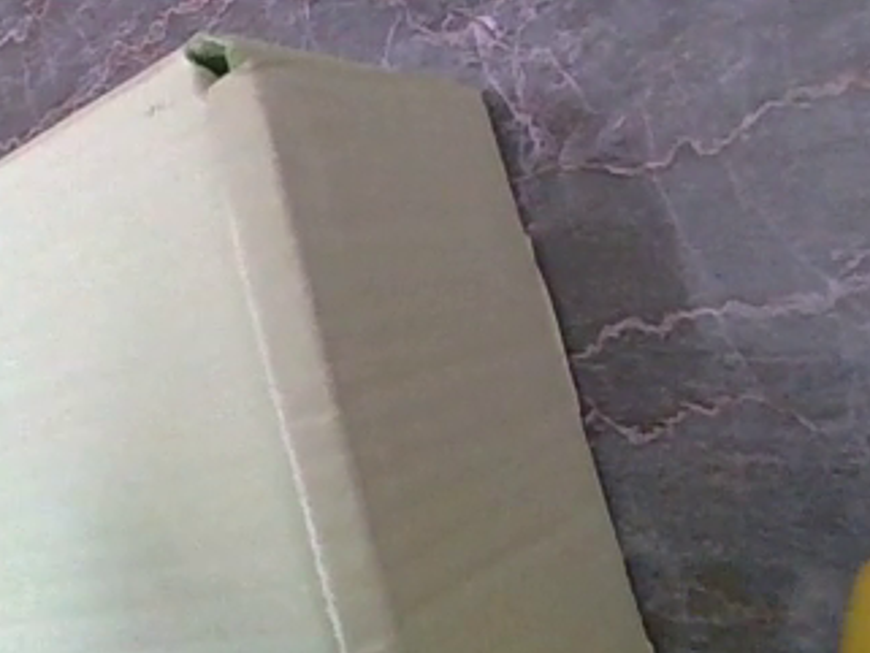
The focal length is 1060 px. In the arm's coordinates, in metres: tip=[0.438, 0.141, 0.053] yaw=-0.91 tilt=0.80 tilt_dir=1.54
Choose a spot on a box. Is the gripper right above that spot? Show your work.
Box: pixel (85, 497)
Going straight down, the gripper lands at: (370, 614)
Error right in the image ≈ -0.025 m
Error up in the image ≈ 0.008 m
Image right, in the arm's axes = (cos(yaw), sin(yaw)) = (cos(-0.91), sin(-0.91)) = (0.614, -0.790)
Image up, in the arm's axes = (-sin(yaw), cos(yaw)) = (0.790, 0.614)
Move = error right × image right + error up × image up = -0.025 × (0.614, -0.790) + 0.008 × (0.790, 0.614) = (-0.009, 0.025) m
New position = tip + move = (0.438, 0.141) + (-0.009, 0.025) = (0.429, 0.166) m
Length of the move = √((-0.009)² + 0.025²) = 0.027 m
Lined up (within 0.02 m)? 0.027 ≥ 0.02, so no
